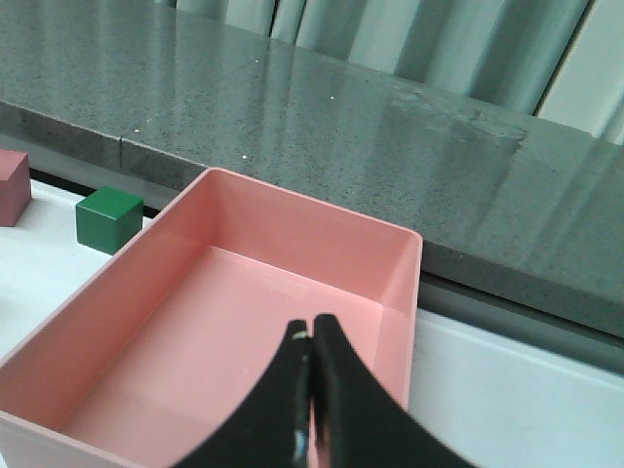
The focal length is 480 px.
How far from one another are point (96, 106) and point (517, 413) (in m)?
0.578

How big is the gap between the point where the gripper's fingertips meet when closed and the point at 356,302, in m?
0.417

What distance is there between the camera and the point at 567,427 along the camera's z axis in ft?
1.499

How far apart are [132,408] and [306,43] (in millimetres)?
919

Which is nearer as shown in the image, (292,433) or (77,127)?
(292,433)

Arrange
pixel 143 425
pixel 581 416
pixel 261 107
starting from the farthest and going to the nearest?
1. pixel 261 107
2. pixel 581 416
3. pixel 143 425

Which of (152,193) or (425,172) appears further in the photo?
(425,172)

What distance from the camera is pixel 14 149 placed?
0.580 meters

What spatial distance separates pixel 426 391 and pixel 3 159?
1.648ft

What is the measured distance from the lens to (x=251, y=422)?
7.2cm

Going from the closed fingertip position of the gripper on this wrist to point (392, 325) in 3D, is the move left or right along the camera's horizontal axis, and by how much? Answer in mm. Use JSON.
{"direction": "right", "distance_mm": 71}

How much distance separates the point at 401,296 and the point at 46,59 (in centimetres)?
59.3

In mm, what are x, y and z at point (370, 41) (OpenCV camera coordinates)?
(122, -410, 1077)

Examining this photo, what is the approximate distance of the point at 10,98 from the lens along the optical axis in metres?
0.553

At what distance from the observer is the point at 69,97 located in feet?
1.939

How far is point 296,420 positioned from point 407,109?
0.848 metres

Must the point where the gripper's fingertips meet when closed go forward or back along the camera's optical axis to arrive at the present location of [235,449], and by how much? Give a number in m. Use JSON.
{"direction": "back", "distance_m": 0.052}

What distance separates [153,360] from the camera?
1.341 feet

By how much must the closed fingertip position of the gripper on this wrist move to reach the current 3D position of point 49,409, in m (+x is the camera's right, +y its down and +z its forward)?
(-0.182, 0.094, 0.210)

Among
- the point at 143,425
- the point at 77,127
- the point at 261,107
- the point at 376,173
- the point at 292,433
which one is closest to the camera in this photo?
the point at 292,433

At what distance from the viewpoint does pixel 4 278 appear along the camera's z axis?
1.514 ft

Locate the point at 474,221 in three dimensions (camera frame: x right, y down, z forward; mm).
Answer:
(185, -2, 558)

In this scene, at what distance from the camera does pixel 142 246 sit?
1.304 feet

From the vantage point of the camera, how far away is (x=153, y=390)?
0.385 m

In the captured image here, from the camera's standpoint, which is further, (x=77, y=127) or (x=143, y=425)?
(x=77, y=127)

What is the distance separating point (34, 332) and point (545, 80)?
1.026 meters

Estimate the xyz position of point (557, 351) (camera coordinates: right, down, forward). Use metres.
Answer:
(0.270, 0.143, 0.538)
